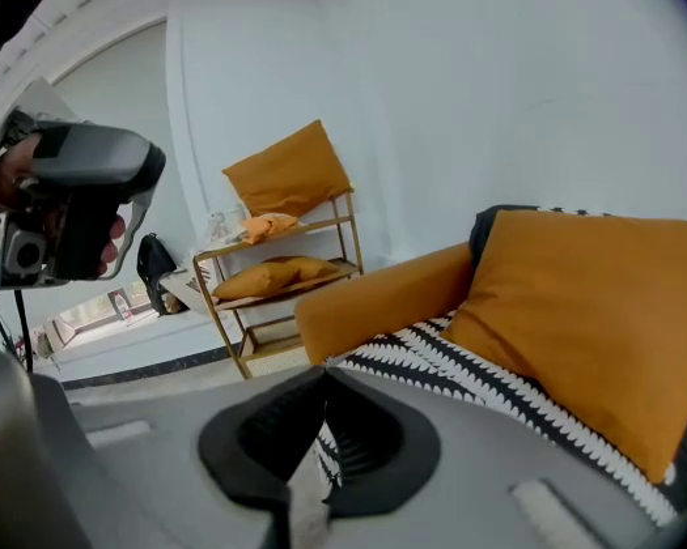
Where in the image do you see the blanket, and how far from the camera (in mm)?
(457, 361), 369 mm

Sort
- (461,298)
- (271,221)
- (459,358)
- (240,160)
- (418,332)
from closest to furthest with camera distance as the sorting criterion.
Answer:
(459,358) → (418,332) → (461,298) → (271,221) → (240,160)

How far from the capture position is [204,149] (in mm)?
747

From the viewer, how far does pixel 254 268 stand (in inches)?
27.67

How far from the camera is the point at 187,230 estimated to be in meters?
0.922

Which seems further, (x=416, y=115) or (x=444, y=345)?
(x=416, y=115)

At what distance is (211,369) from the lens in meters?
0.959

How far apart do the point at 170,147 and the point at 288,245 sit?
0.921 metres

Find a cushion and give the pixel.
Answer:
[594, 303]

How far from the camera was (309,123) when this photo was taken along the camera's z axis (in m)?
0.875

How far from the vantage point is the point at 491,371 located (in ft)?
1.042

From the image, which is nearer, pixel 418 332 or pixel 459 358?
pixel 459 358

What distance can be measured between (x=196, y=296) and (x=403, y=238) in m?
1.172

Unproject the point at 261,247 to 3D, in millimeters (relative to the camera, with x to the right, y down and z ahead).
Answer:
(-438, -142, 987)

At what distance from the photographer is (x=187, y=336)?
3.067 feet

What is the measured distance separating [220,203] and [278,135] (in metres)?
0.460

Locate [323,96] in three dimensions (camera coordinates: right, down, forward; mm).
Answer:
(-91, -983, 849)

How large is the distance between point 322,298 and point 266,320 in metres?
0.759

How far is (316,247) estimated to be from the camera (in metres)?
1.079
